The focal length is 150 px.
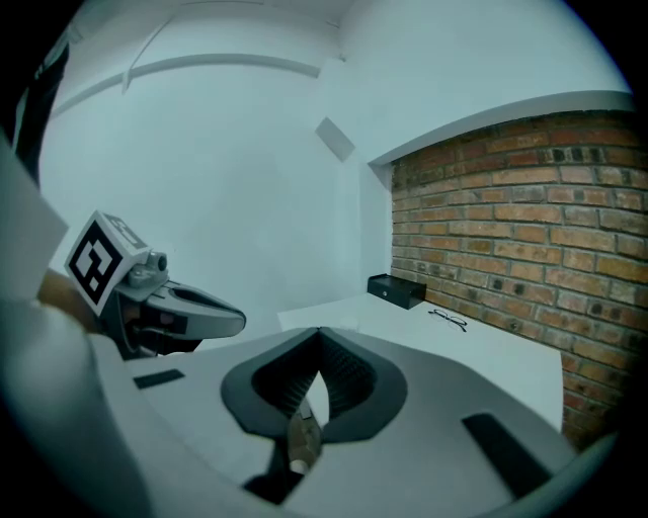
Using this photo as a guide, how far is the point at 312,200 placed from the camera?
76.1cm

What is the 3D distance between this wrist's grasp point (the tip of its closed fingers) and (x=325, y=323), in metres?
0.44

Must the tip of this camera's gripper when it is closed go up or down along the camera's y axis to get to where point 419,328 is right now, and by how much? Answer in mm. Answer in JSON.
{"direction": "down", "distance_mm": 191}

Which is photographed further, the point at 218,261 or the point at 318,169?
the point at 318,169

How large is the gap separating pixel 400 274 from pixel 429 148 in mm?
629

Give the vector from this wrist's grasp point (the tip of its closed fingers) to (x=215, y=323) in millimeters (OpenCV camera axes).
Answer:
(-100, 14, 18)

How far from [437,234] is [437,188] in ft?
0.64

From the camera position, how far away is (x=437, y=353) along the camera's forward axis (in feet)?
1.02

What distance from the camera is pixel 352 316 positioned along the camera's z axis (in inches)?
21.63

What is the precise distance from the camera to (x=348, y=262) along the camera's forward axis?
0.82 metres

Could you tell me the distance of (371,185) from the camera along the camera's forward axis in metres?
0.72

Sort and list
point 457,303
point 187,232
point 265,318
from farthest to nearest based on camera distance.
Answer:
point 265,318 > point 187,232 > point 457,303

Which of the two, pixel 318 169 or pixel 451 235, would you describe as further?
pixel 318 169

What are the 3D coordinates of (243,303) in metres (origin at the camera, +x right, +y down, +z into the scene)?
(-0.391, 0.234, 0.677)

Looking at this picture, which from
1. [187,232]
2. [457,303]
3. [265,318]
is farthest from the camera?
[265,318]

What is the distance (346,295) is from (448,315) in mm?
513

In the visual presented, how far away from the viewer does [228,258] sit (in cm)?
63.0

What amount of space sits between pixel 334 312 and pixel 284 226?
456mm

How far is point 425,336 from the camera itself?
15.23 inches

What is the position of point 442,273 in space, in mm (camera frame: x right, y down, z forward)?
(495, 77, 540)

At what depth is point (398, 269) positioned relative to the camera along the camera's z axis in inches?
30.05

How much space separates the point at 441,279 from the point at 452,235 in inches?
7.41

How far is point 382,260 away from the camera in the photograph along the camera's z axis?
79.7 centimetres

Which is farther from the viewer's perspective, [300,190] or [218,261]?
[300,190]

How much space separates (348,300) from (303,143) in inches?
32.94

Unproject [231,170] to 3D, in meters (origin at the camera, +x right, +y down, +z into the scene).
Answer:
(-0.423, -0.388, 0.586)

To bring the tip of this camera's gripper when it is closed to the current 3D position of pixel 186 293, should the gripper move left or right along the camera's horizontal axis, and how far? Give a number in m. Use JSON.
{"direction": "left", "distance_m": 0.164}
